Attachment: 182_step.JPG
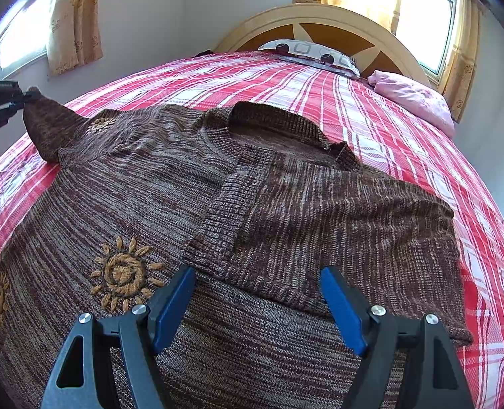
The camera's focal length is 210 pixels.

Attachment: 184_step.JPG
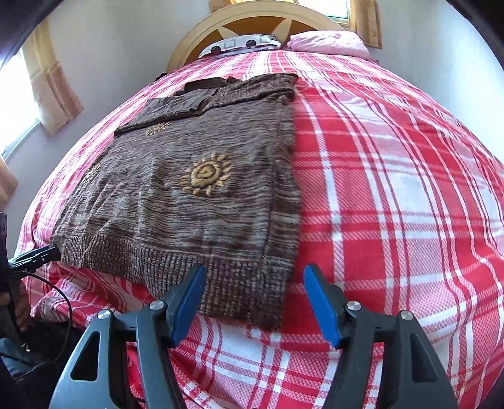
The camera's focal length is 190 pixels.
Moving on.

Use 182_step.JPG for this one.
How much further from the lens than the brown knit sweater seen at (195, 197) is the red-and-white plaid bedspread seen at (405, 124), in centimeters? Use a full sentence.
From the camera, the red-and-white plaid bedspread seen at (405, 124) is more distant than the brown knit sweater seen at (195, 197) by 31.8 cm.
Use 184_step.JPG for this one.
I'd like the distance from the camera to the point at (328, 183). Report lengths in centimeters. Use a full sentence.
Seen from the camera, the point at (328, 183) lies at a depth of 15.8 cm.
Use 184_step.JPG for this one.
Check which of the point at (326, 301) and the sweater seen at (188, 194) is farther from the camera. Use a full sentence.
Of the point at (326, 301) and the sweater seen at (188, 194), the more remote from the camera is the sweater seen at (188, 194).
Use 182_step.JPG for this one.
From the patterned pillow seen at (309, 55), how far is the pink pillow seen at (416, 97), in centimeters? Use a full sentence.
The patterned pillow seen at (309, 55) and the pink pillow seen at (416, 97) sit about 66.9 cm from each other.
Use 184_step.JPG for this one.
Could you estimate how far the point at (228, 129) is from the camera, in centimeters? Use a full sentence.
The estimated depth of the point at (228, 129) from the camera is 23.0 cm.
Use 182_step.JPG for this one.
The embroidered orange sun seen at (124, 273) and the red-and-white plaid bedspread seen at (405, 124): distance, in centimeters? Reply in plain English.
Straight-line distance, the embroidered orange sun seen at (124, 273) to the red-and-white plaid bedspread seen at (405, 124): 73.9 cm.
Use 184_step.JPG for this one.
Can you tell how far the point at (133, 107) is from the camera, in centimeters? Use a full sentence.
In camera coordinates, the point at (133, 107) has a depth of 56.5 cm.
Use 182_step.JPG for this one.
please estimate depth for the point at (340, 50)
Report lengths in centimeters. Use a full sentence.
The point at (340, 50) appears at a camera distance of 108.4 cm.
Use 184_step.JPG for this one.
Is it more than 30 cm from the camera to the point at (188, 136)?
No.
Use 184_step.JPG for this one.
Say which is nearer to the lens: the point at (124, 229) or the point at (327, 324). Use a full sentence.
From the camera's viewpoint, the closer of the point at (124, 229) and the point at (327, 324) is the point at (327, 324).
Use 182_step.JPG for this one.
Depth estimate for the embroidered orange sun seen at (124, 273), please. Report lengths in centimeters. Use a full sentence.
From where the picture was taken, the embroidered orange sun seen at (124, 273) is about 10.7 cm away.
